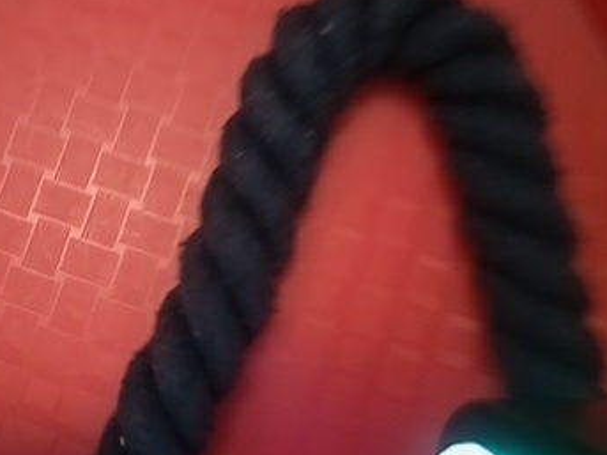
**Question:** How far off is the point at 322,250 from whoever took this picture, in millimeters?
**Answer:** 112 mm

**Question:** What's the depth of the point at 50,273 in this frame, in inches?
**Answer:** 4.0 in

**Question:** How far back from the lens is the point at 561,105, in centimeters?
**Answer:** 12.7 cm

